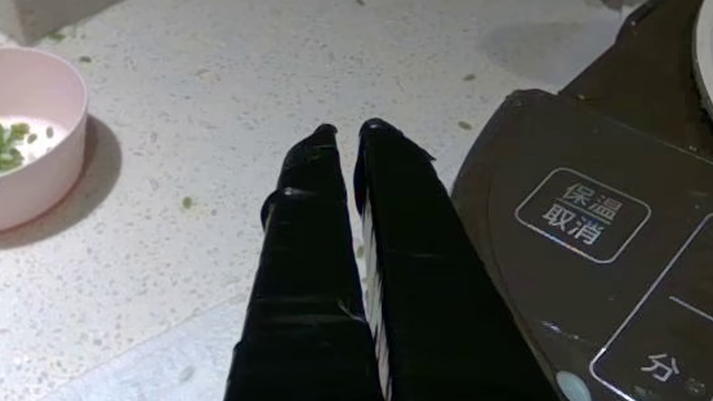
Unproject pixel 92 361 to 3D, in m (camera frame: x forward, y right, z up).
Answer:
(0.370, -0.122, -0.075)

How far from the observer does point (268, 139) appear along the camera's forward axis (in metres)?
0.482

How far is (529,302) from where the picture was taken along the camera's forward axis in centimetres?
16.0

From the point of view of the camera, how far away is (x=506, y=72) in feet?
1.744

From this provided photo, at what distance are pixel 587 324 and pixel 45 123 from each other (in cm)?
40.1

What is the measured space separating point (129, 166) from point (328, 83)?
0.137m

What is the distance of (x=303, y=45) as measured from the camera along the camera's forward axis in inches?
21.73

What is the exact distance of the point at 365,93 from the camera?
0.515m

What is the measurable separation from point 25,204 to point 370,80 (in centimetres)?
22.6

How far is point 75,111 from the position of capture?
460 millimetres

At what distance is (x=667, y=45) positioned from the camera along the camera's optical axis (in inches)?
10.88

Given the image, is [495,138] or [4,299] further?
[4,299]

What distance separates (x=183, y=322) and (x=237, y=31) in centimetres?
24.9

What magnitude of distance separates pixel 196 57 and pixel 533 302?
421mm

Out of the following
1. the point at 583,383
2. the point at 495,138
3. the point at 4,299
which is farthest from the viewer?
the point at 4,299

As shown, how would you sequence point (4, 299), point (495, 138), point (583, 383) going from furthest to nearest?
1. point (4, 299)
2. point (495, 138)
3. point (583, 383)

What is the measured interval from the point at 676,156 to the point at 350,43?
395 mm

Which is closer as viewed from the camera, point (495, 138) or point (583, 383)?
point (583, 383)

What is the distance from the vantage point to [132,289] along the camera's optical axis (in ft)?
1.313

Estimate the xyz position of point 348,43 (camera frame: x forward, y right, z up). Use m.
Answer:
(0.555, -0.007, 0.105)

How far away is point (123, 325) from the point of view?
1.263 feet

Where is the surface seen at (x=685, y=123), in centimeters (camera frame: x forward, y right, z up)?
(25.2, 9.7, 2.3)
